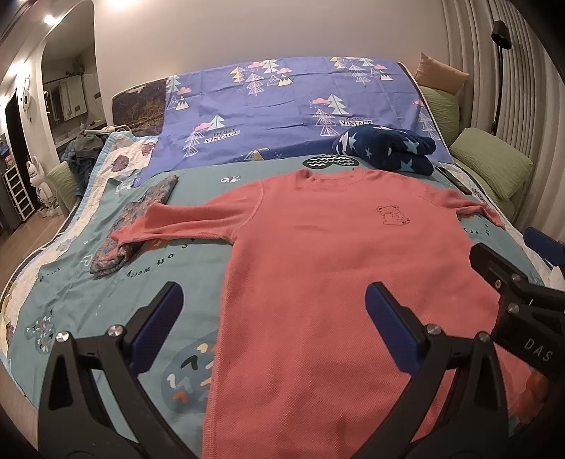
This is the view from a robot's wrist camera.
Locate the teal bedspread with one point. Don't guess: give "missing" if it isn't shown.
=> (105, 282)
What is the Euclidean distance between the point at (213, 225) and the point at (238, 252)?
=> 0.089 m
Where in the image do you see the coral long-sleeved shirt, and how far from the camera (in meters)? Don't guess: give "missing" if it isn't shown.
=> (318, 269), 0.242 m
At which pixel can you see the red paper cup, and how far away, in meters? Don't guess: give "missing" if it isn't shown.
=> missing
